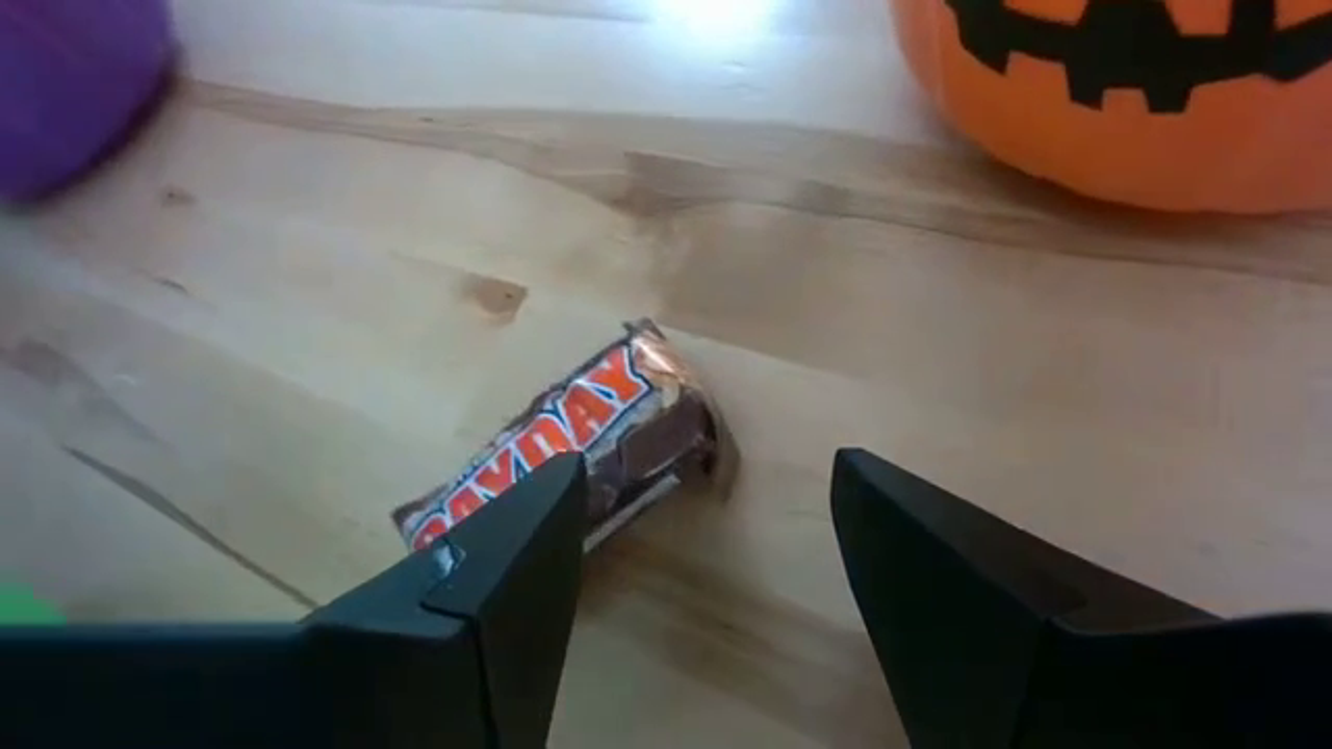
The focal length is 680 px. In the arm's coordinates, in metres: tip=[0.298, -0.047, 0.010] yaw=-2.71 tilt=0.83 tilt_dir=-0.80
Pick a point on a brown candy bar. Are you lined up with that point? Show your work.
Brown candy bar: at (627, 412)
Where the gripper would land if it went straight down: (763, 516)
Offset right in the image ≈ -0.019 m
Offset up in the image ≈ 0.016 m
Image right, in the arm's axes = (cos(yaw), sin(yaw)) = (cos(-2.71), sin(-2.71)) = (-0.908, -0.418)
Image up, in the arm's axes = (-sin(yaw), cos(yaw)) = (0.418, -0.908)
Move = offset right × image right + offset up × image up = -0.019 × (-0.908, -0.418) + 0.016 × (0.418, -0.908) = (0.024, -0.007) m
Target = tip + move = (0.298, -0.047) + (0.024, -0.007) = (0.322, -0.054) m
Distance to move = √(0.024² + (-0.007)²) = 0.025 m
Lined up (within 0.02 m)? 0.025 ≥ 0.02, so no
